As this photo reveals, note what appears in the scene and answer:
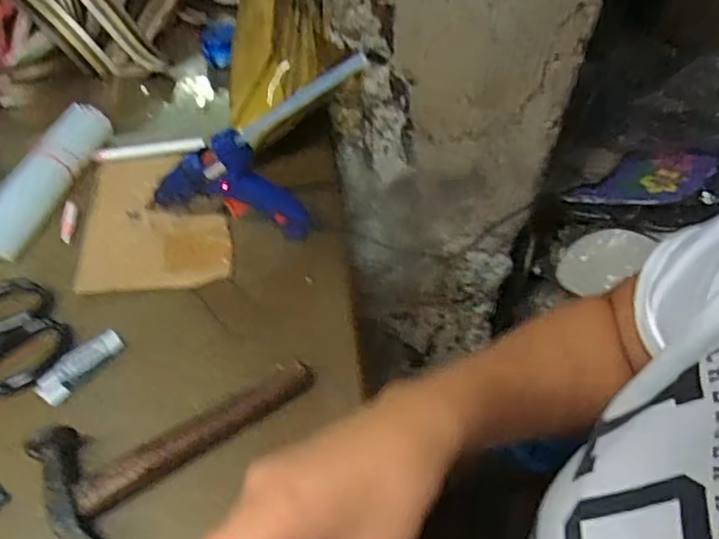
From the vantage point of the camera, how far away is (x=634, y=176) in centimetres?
79.6

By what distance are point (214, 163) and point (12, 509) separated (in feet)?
0.936

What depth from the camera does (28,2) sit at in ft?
2.204

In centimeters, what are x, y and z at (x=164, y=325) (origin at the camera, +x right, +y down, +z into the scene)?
(-15.4, 4.6, 45.7)

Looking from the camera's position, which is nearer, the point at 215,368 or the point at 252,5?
the point at 215,368

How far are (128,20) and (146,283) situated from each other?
38.7 cm

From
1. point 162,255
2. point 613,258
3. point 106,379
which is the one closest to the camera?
point 106,379

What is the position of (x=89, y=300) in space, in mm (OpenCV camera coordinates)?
(-219, 26, 466)

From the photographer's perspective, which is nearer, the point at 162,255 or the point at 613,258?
the point at 162,255

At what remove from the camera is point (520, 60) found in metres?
0.519

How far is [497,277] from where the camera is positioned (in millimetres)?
731

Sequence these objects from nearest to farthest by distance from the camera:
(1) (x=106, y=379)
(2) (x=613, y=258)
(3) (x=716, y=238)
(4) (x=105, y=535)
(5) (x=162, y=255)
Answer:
(3) (x=716, y=238), (4) (x=105, y=535), (1) (x=106, y=379), (5) (x=162, y=255), (2) (x=613, y=258)

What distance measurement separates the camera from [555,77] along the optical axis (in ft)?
1.750

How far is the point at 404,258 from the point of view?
2.252 feet

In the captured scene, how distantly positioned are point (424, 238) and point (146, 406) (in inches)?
14.14

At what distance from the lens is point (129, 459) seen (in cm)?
35.8

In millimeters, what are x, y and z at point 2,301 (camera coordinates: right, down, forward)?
(-286, 26, 458)

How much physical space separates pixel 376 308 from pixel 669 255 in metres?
0.446

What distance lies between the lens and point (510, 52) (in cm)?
51.2

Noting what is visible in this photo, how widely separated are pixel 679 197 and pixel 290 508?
0.731 metres

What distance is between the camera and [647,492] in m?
0.220

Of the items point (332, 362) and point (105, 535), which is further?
point (332, 362)

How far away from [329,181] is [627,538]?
1.403 ft
